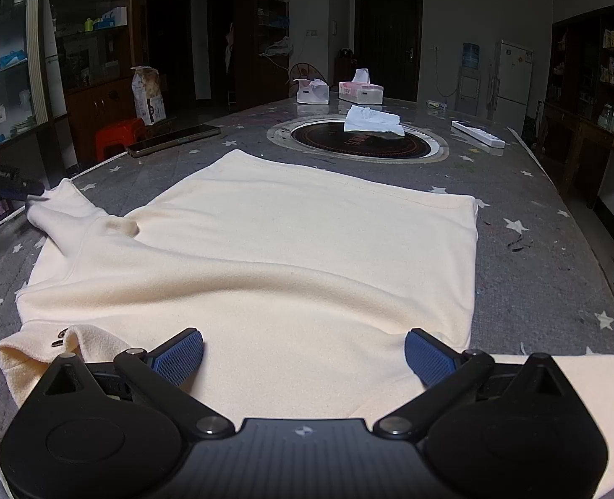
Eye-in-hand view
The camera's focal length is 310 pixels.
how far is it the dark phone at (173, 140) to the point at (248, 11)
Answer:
146.0 inches
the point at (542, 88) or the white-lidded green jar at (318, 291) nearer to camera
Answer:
not found
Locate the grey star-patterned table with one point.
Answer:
(526, 203)
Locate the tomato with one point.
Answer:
can't see any tomato
